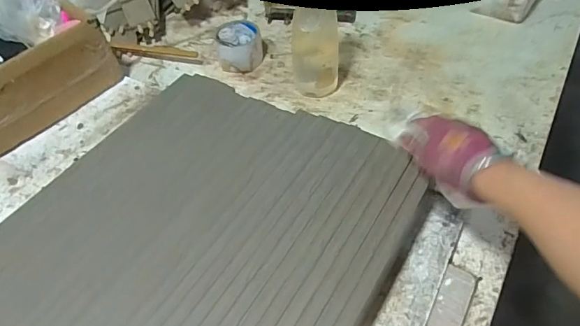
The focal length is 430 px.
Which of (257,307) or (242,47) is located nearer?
(257,307)

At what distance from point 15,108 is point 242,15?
477mm

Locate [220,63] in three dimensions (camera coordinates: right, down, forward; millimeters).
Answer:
(-129, -185, 796)

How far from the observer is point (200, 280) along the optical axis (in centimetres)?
42.7

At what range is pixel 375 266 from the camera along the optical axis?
16.78 inches

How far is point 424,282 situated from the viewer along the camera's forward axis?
0.476 m

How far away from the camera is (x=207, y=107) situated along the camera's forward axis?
596 mm

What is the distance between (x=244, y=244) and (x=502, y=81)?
1.775 ft

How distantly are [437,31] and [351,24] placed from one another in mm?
168

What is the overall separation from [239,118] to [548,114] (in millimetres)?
480

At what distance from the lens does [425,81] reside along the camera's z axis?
745mm

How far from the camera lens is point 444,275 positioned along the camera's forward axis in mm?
484

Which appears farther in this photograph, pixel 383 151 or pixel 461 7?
pixel 461 7

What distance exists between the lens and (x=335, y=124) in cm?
56.3

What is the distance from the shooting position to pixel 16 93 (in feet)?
2.033

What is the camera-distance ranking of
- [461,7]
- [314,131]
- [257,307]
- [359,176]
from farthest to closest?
[461,7], [314,131], [359,176], [257,307]

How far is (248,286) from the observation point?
1.376 feet

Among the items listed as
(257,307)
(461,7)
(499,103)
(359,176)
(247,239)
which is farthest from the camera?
(461,7)

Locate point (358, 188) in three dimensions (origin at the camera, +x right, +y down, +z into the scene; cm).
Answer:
(7.9, 2.9, 49.2)

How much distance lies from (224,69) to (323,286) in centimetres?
49.3

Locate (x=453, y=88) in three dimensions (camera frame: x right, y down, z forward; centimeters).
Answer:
(27.6, -12.6, 72.7)

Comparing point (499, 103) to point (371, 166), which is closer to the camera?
point (371, 166)

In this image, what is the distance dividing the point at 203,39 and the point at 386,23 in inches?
14.66
